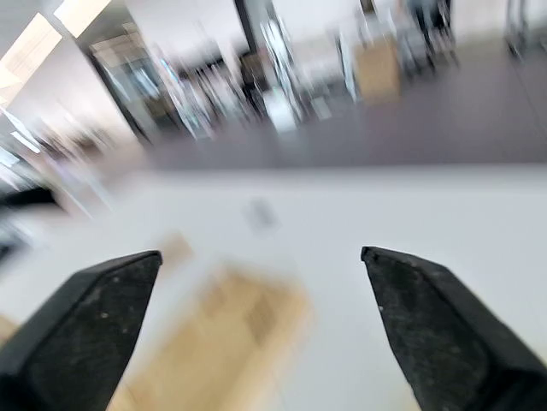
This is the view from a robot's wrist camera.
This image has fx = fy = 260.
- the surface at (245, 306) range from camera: 12in
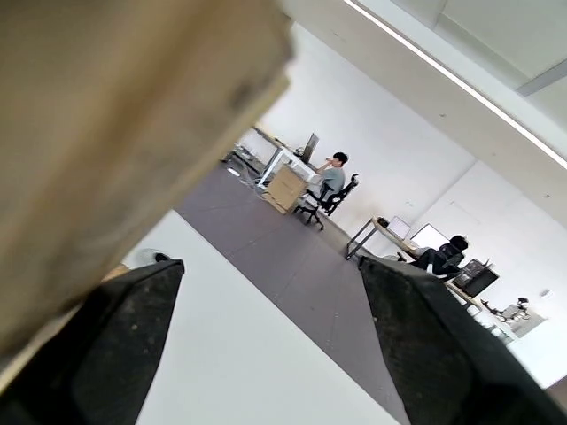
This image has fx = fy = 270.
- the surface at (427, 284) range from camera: 3in
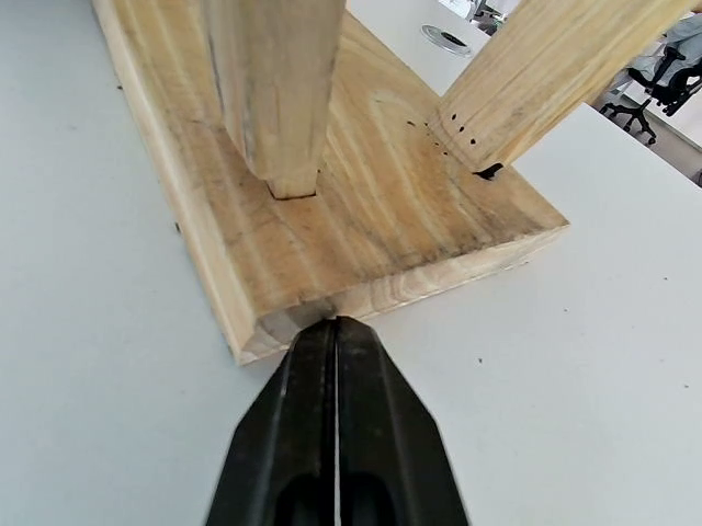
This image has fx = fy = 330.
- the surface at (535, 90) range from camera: 5in
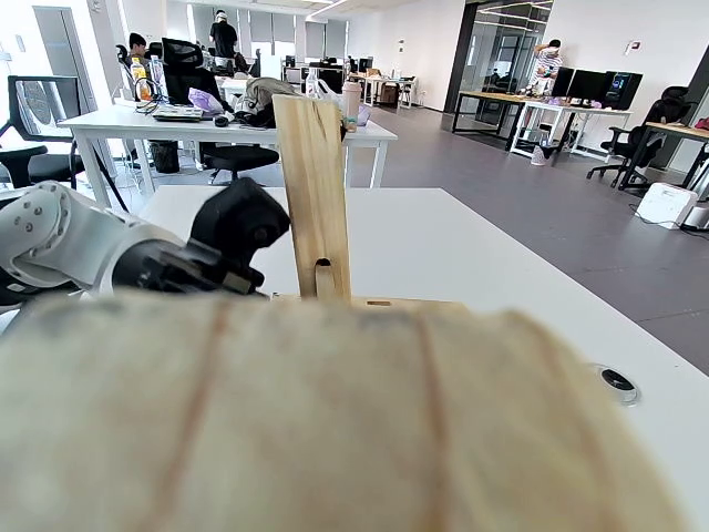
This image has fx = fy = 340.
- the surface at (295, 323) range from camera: 3in
